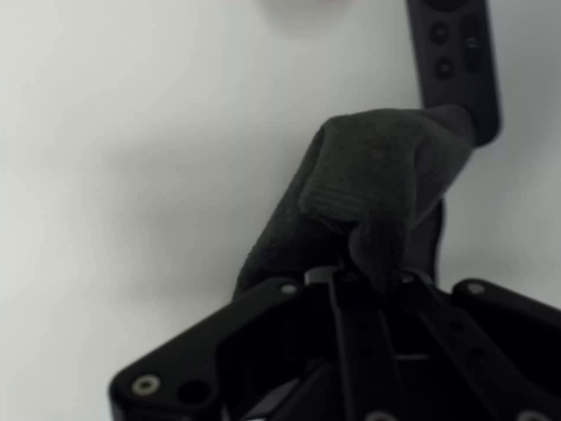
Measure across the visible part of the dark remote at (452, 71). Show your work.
Physical size ~ 4.6 cm
Edges: (418, 76), (494, 66)
Apparent size = sqrt((494 - 418)**2 + (76 - 66)**2) = 77 px
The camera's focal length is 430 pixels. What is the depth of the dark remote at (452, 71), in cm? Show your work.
Distance = focal length * physical size / apparent size = 430 * 4.6 / 77 = 25.7 cm
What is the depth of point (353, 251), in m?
0.13
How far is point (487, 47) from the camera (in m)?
0.25
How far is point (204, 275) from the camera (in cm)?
24.5
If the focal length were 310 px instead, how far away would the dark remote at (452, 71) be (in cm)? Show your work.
Distance = focal length * physical size / apparent size = 310 * 4.6 / 77 = 18.5 cm
